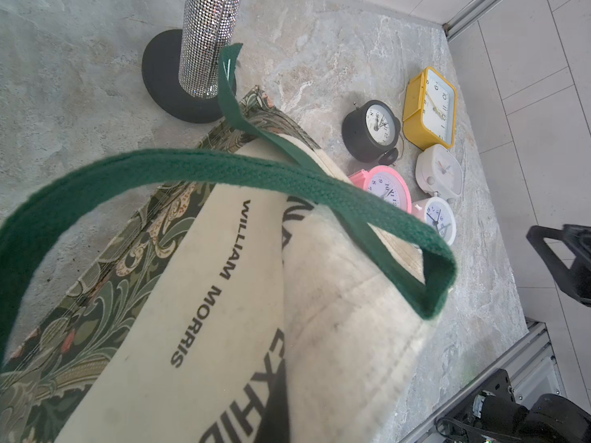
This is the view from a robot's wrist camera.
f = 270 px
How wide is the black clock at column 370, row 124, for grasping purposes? 0.106 m
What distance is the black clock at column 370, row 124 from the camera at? 0.443 m
